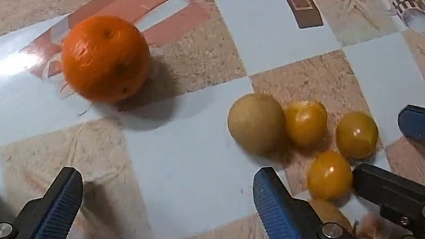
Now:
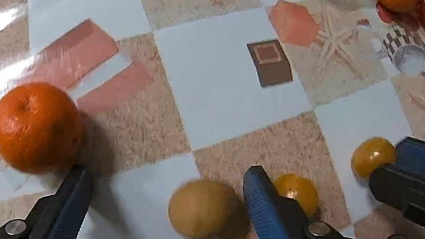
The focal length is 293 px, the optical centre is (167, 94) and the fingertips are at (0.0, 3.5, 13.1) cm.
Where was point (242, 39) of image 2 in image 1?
out of view
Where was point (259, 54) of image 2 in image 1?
[295, 2]
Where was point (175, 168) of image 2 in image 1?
[235, 89]
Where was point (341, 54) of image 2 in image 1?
[359, 9]
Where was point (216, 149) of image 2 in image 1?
[268, 74]
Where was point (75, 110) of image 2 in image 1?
[143, 39]
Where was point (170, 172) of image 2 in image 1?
[230, 93]
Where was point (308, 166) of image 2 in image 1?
[343, 93]
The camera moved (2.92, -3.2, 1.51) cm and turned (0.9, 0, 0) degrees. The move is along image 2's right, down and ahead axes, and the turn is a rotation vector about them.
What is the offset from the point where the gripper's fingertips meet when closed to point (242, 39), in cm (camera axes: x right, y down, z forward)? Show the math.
Match in image 1: out of view, so can't triangulate
Depth ≈ 14.7 cm
Right of the camera = (x - centre x) · depth / focal length = (242 - 167) · 14.7 / 293 = 3.8 cm
Down from the camera = (y - centre y) · depth / focal length = (39 - 94) · 14.7 / 293 = -2.8 cm
From the fingertips = (right, down, depth) - fingertips = (3.8, -2.8, 14.7) - (0.0, 3.5, 13.1) = (3.8, -6.3, 1.6) cm
Would closing now pinch that exact spot? no
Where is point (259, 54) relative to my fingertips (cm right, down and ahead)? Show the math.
Match in image 1: (295, 2)
Lens distortion: too large to triangulate
Depth ≈ 14.4 cm
Right of the camera ≈ 4.7 cm
Down from the camera ≈ -2.1 cm
From the fingertips = (right, down, depth) - fingertips = (4.7, -2.1, 14.4) - (0.0, 3.5, 13.1) = (4.7, -5.6, 1.3) cm
Would closing now pinch that exact spot? no
